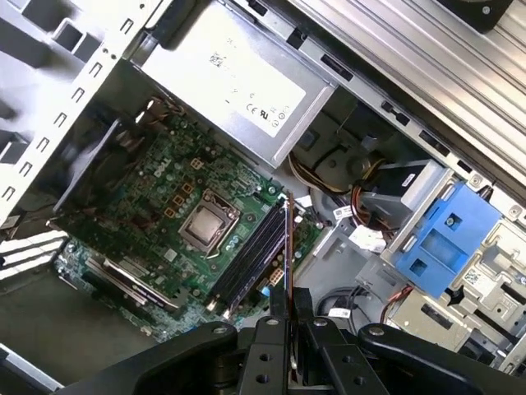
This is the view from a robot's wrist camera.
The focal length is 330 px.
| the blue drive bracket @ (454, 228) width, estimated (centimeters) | 4 |
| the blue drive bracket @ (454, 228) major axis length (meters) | 0.08 |
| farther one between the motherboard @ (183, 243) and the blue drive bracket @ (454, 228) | motherboard |
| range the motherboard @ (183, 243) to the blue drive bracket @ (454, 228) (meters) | 0.29 |
